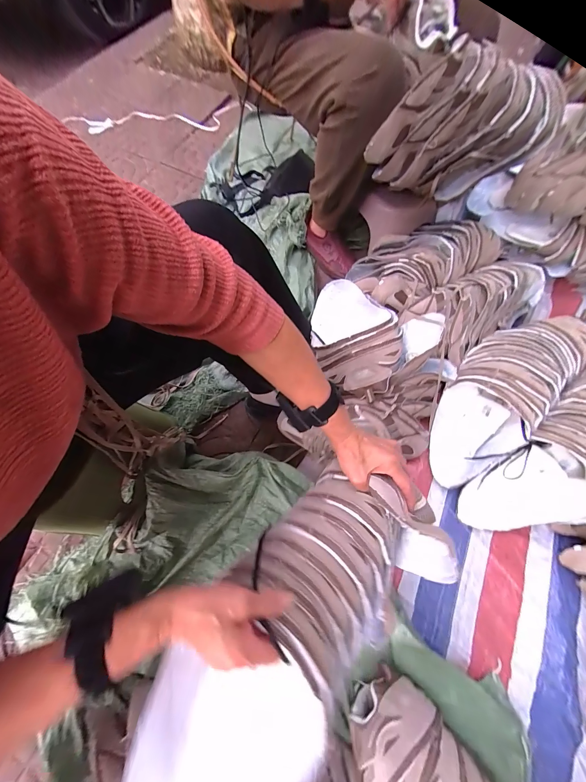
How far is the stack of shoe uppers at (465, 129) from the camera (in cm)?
58.7
